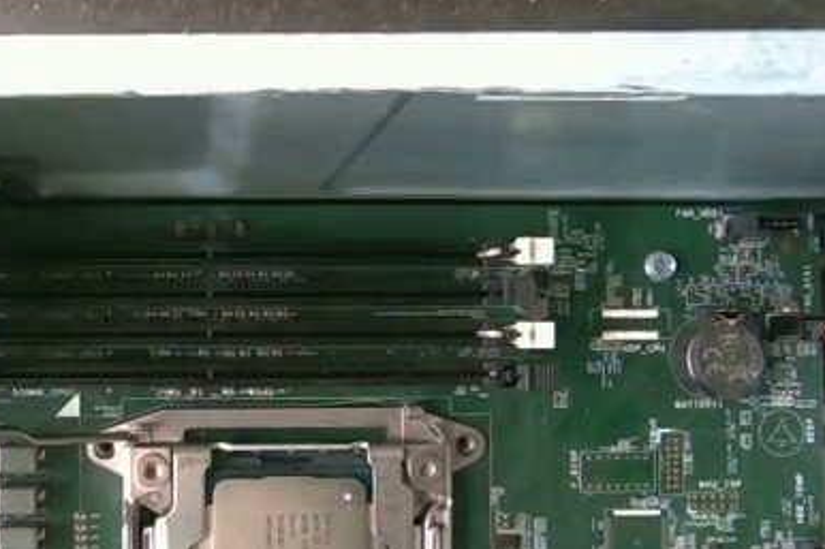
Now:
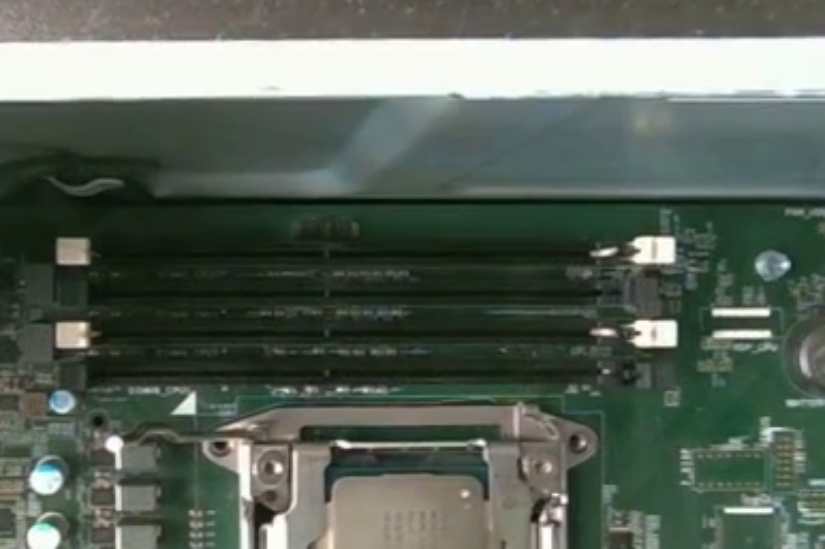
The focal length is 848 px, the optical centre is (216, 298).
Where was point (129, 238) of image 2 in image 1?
[16, 238]
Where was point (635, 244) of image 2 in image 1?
[516, 245]
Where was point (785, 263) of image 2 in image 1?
[673, 264]
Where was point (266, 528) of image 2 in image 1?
[148, 531]
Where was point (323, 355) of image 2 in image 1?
[208, 357]
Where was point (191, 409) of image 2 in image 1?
[75, 410]
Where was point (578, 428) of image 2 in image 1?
[465, 430]
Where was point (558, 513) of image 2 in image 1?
[443, 516]
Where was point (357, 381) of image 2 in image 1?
[242, 383]
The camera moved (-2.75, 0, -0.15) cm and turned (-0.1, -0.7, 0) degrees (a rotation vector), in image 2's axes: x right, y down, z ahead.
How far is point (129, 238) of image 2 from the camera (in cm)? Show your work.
In image 1: (16, 238)
Lens distortion: small
Corrected for the turn = (16, 238) rotated by (0.1, 0.7, 0) degrees = (27, 237)
Disparity in x = 27 − 129 = -102 px
Pixels from centre = 27 − 216 = -189 px
Depth = (focal length × move right − pixels from centre × move ahead) / disparity = (848 × (-2.75) − (-189) × (-0.15)) / (-102) = (-2332 − 28.35) / (-102) = -2360.35 / (-102) = 23.1 cm
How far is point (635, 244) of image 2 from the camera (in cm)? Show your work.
In image 1: (516, 245)
Lens distortion: small
Corrected for the turn = (516, 245) rotated by (0.1, 0.7, 0) degrees = (528, 243)
Disparity in x = 528 − 635 = -107 px
Pixels from centre = 528 − 216 = 312 px
Depth = (focal length × move right − pixels from centre × move ahead) / disparity = (848 × (-2.75) − 312 × (-0.15)) / (-107) = (-2332 − (-46.8)) / (-107) = -2285.2 / (-107) = 21.4 cm
